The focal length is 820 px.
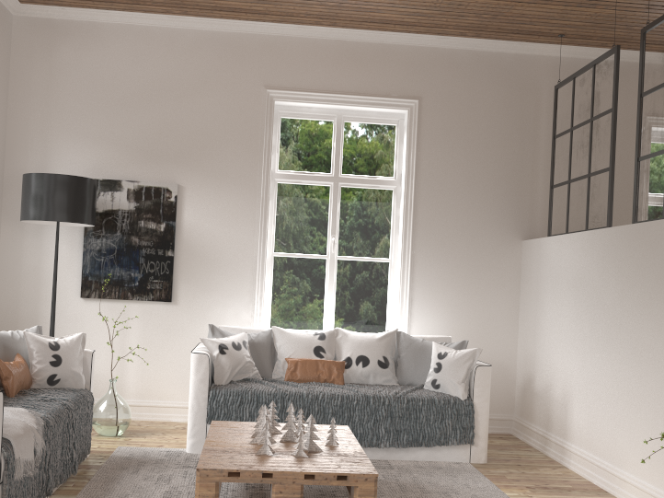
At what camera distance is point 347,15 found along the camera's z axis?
6.06m

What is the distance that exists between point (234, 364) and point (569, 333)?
223 centimetres

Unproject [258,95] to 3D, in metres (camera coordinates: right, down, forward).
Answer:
(-0.57, -1.19, 6.36)

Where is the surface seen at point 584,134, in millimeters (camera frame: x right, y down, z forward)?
(1752, -790, 5705)

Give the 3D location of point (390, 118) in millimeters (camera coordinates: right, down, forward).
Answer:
(471, -1053, 6627)

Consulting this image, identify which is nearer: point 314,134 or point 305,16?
point 305,16

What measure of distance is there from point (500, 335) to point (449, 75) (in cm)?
209

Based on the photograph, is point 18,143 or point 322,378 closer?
point 322,378

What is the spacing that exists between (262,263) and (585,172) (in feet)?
8.10

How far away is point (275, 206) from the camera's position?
653cm

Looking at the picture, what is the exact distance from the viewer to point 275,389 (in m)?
5.17

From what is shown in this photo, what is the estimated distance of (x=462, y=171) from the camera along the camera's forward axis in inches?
255

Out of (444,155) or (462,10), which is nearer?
(462,10)

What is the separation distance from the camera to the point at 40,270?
6.16 metres

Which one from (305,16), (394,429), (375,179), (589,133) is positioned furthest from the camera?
(375,179)

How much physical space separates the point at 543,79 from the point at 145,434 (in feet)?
13.4

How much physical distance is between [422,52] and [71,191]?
9.54ft

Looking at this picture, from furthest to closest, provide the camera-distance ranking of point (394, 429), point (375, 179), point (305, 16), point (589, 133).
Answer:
point (375, 179) > point (305, 16) > point (589, 133) > point (394, 429)

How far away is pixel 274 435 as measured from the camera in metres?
4.23

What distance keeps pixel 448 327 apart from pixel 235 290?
1693mm

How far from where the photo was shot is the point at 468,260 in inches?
255

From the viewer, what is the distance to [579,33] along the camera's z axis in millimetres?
6221

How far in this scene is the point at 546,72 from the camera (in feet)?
21.6
